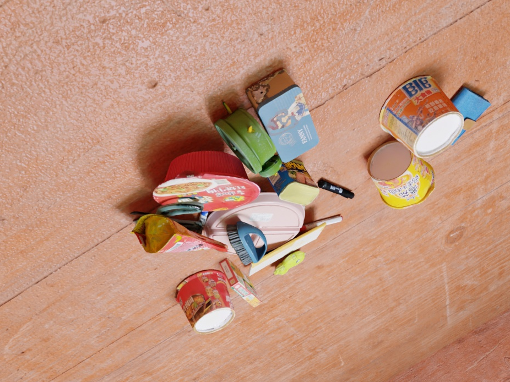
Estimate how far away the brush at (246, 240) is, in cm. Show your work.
Opposite edges: (237, 222), (259, 260)
True span parallel to the image plane ≈ 9.6 cm
Span in pixels = √((259 − 237)² + (260 − 222)²) = 44 px
Focal length ≈ 510 px
Depth = focal length × true span ÷ span in pixels = 510 × 9.6 ÷ 44 = 111.3 cm
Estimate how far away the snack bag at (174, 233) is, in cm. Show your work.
Opposite edges: (141, 246), (225, 245)
True span parallel to the image plane ≈ 16.7 cm
Span in pixels = √((225 − 141)² + (246 − 245)²) = 84 px
Depth = focal length × true span ÷ span in pixels = 510 × 16.7 ÷ 84 = 101.4 cm
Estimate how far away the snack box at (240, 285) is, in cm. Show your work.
Opposite edges: (219, 262), (260, 303)
True span parallel to the image plane ≈ 14.6 cm
Span in pixels = √((260 − 219)² + (303 − 262)²) = 58 px
Depth = focal length × true span ÷ span in pixels = 510 × 14.6 ÷ 58 = 128.4 cm
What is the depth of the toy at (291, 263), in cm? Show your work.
Opposite edges: (273, 273), (303, 252)
True span parallel to the image plane ≈ 9.8 cm
Span in pixels = √((303 − 273)² + (273 − 252)²) = 37 px
Depth = focal length × true span ÷ span in pixels = 510 × 9.8 ÷ 37 = 135.1 cm
